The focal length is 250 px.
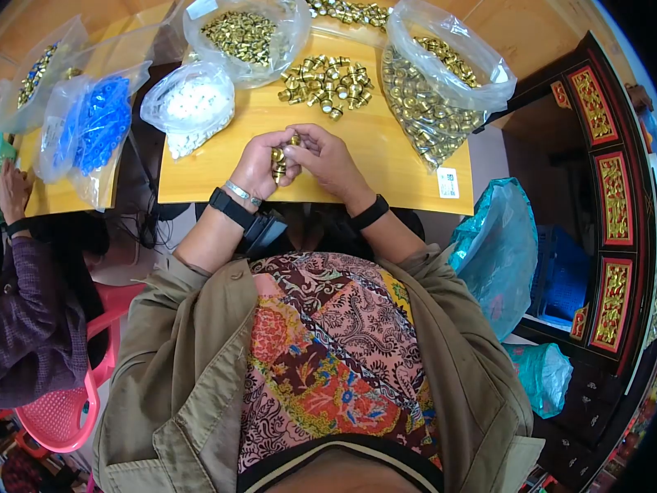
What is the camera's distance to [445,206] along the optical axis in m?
0.45

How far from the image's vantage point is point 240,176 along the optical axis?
30.4 centimetres

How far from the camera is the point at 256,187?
31.7cm

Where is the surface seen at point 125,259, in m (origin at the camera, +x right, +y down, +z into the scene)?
(-0.772, 0.046, 0.729)

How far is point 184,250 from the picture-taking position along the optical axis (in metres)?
0.30

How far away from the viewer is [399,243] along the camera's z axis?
370 mm

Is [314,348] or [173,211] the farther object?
[173,211]

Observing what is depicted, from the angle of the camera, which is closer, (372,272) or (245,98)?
(372,272)

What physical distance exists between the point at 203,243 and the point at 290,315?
175mm

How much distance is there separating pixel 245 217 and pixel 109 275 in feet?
2.55

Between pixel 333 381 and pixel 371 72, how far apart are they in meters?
0.51

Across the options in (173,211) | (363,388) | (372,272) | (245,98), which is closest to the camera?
(363,388)

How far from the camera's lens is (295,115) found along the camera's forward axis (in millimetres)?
390

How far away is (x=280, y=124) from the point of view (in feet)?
1.28

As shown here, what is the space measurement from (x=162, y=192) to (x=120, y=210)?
2.154 feet

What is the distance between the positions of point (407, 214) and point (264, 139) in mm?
706

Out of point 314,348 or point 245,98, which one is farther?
point 245,98

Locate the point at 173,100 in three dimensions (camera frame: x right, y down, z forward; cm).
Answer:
(-24.4, -24.2, 30.0)

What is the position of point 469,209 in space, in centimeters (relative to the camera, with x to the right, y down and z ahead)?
(29.2, -7.6, 45.8)

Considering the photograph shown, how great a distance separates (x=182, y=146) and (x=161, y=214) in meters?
0.59

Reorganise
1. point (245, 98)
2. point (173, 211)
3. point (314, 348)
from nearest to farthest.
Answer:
point (314, 348), point (245, 98), point (173, 211)

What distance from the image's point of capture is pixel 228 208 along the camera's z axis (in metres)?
0.30

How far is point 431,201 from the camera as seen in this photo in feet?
1.44
